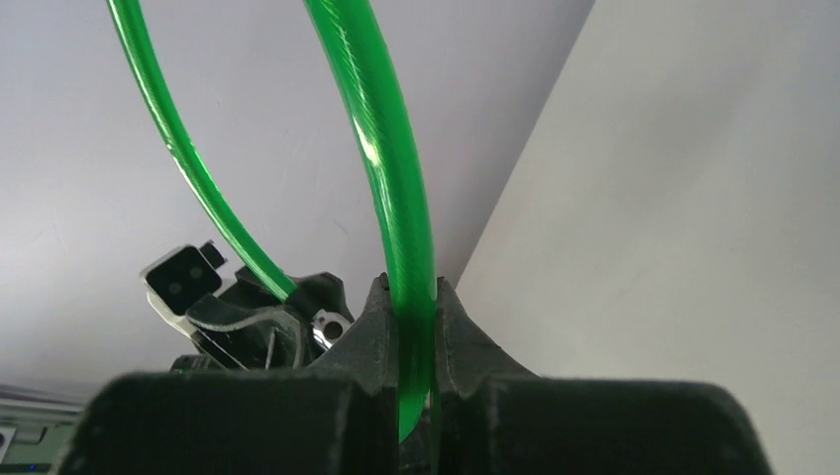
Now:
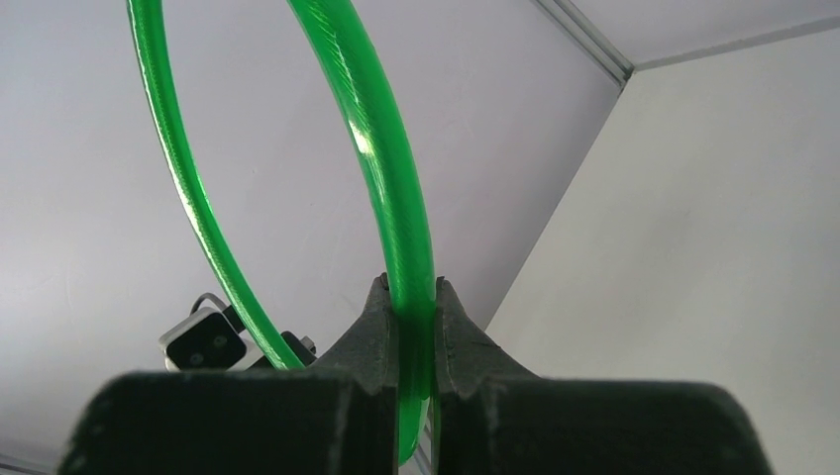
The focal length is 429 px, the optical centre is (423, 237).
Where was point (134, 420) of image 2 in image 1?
on the gripper
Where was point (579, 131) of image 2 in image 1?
out of view
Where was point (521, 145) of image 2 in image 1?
[517, 22]
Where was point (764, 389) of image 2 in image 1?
[757, 269]
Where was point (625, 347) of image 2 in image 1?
[621, 235]
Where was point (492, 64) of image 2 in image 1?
out of view
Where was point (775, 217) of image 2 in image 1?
[795, 79]
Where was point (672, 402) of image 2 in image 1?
on the gripper
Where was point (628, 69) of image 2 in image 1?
out of view
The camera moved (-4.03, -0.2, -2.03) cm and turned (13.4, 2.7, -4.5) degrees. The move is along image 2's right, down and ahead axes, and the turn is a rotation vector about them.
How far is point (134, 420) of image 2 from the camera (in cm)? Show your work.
Same point in image 1: it moves with the camera, so can't triangulate
Estimated depth ≈ 3.2 cm
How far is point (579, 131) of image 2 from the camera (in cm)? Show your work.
Same point in image 1: out of view, so can't triangulate
Estimated depth ≈ 82.2 cm
